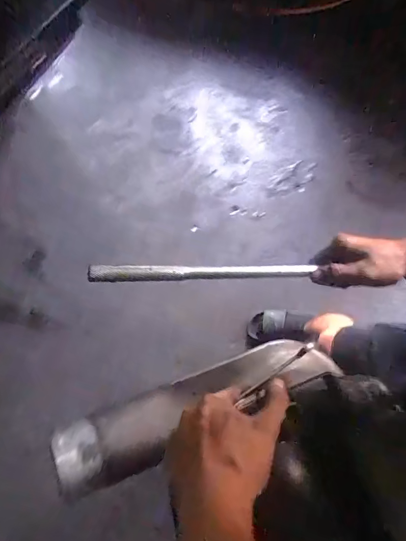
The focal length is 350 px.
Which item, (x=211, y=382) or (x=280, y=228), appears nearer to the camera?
(x=211, y=382)

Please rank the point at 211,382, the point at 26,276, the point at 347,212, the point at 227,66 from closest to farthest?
the point at 211,382 → the point at 26,276 → the point at 347,212 → the point at 227,66

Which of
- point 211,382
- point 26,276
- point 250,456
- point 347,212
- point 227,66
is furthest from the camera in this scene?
point 227,66

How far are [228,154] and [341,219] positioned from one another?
60.5 centimetres

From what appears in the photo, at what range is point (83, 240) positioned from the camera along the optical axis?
5.188ft

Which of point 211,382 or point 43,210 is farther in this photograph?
point 43,210

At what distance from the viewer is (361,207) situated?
5.339 feet

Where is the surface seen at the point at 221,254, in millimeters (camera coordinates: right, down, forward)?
(83, -70, 1597)

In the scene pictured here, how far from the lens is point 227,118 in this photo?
1.741 m

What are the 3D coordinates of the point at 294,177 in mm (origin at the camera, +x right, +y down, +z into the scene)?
(419, -425, 1614)

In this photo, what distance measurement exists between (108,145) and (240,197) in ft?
2.170

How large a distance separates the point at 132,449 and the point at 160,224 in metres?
1.199

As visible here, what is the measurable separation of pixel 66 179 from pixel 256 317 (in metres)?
1.039

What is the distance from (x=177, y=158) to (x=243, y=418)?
1.601 meters

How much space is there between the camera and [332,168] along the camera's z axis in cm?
159.6

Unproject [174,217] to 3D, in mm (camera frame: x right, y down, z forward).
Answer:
(-124, -235, 1555)

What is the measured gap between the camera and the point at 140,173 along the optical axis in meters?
1.706

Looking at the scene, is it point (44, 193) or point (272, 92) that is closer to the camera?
point (44, 193)

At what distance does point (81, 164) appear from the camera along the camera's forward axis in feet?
5.296

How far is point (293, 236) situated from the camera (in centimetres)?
162.1

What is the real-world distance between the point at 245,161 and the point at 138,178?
0.520m

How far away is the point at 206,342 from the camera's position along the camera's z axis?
1.357 metres

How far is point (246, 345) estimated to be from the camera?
132.9 centimetres
